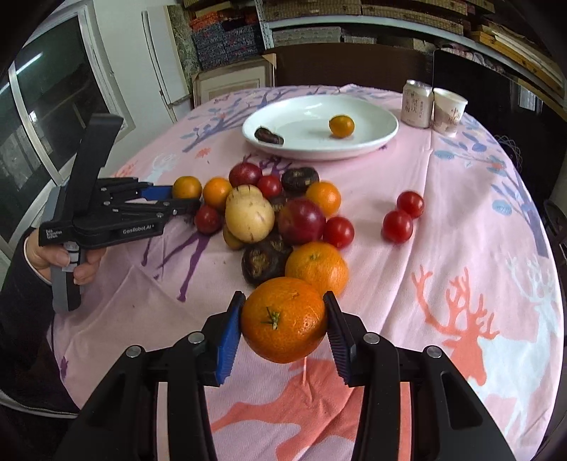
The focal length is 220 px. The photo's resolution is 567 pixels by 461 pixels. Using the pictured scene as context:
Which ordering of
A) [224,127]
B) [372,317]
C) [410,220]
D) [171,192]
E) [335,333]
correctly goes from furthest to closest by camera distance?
[224,127] > [171,192] > [410,220] > [372,317] > [335,333]

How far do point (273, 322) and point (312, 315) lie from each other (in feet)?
0.06

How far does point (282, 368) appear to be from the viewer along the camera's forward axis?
0.14 m

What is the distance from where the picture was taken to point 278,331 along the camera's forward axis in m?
0.09

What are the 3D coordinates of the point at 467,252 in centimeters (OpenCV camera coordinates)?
(18.0, 1.0, 16.0)

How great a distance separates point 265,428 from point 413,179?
301 millimetres

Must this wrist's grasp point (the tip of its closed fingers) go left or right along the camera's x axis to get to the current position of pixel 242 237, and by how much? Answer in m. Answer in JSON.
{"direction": "left", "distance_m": 0.036}

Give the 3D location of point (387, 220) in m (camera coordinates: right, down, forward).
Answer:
(0.093, -0.019, 0.182)

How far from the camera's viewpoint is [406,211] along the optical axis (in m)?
0.19

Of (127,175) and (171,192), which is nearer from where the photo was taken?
(171,192)

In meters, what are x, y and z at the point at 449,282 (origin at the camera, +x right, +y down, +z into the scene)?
(0.145, 0.035, 0.150)

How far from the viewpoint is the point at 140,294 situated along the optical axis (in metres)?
0.19

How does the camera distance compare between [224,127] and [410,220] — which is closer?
[410,220]

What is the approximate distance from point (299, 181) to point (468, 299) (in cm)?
20.8

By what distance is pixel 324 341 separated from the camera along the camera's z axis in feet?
0.48

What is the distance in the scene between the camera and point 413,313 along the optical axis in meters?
0.14

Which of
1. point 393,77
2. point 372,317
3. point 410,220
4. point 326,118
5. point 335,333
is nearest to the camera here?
point 335,333

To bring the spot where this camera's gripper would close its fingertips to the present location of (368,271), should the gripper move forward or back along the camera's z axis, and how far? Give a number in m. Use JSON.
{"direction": "forward", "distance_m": 0.046}

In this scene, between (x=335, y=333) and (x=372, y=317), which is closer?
(x=335, y=333)

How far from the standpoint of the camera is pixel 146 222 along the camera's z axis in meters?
0.15

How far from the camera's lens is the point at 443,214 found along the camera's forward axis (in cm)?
19.4

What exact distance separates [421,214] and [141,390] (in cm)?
25.9

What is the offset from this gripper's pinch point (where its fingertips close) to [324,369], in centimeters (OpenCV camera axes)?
(2.7, 5.3, 0.4)

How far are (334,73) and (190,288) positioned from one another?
122.6 cm

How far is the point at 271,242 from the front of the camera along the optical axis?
0.18m

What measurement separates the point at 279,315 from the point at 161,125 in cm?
159.6

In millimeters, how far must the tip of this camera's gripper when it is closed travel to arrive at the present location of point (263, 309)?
35
